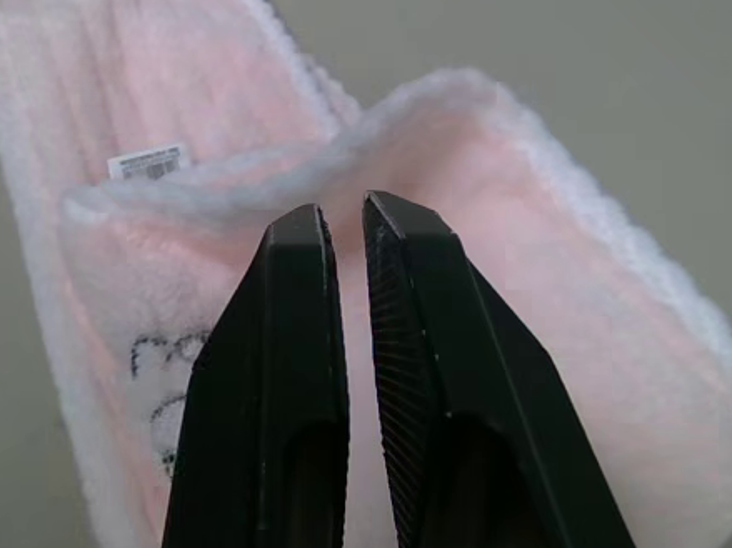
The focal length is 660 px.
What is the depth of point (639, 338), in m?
0.136
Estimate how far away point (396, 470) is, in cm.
7.1
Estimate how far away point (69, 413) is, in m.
0.144
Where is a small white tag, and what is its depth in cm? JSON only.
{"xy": [147, 162], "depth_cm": 19.5}
